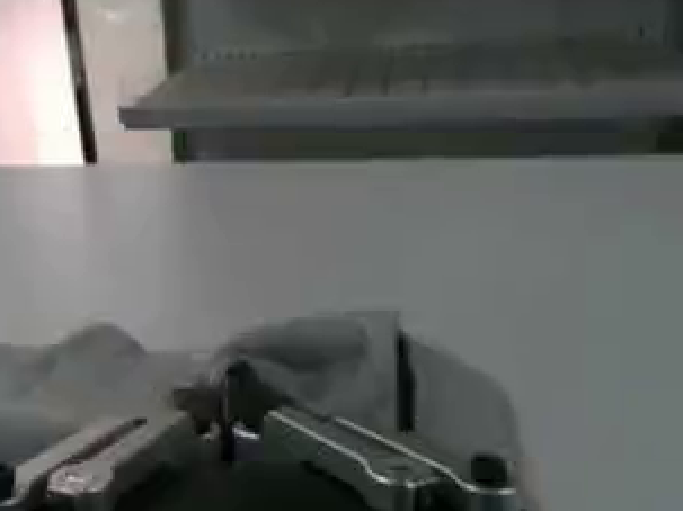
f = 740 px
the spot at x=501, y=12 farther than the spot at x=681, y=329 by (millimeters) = 1055
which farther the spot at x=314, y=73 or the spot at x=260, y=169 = spot at x=314, y=73
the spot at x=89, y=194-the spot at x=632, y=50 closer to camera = spot at x=89, y=194
